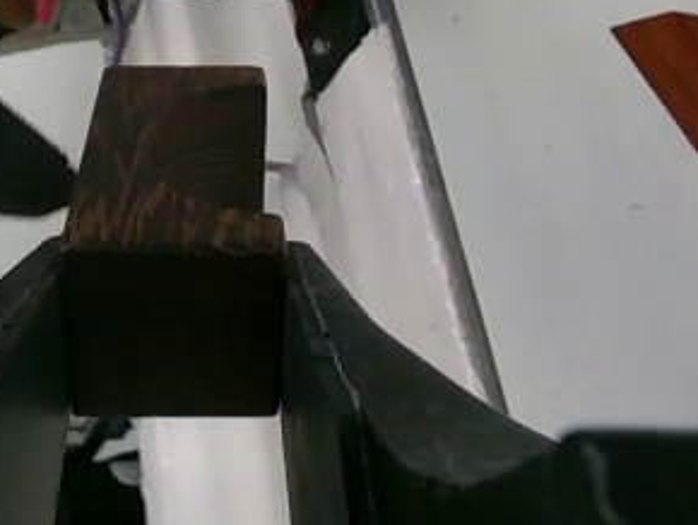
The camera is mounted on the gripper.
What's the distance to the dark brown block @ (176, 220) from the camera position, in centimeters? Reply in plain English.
The dark brown block @ (176, 220) lies at roughly 12.9 centimeters from the camera.
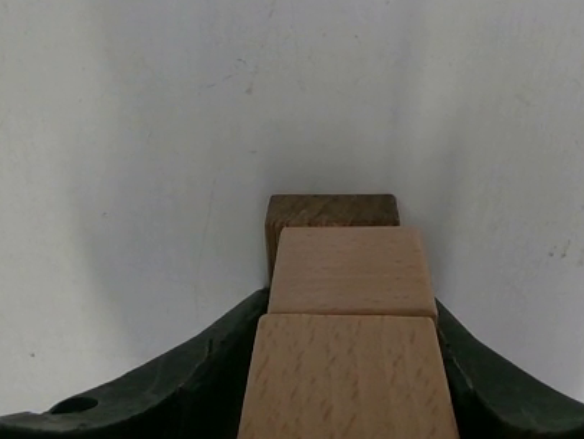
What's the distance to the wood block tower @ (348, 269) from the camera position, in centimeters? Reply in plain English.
The wood block tower @ (348, 269) lies at roughly 10.7 centimeters from the camera.
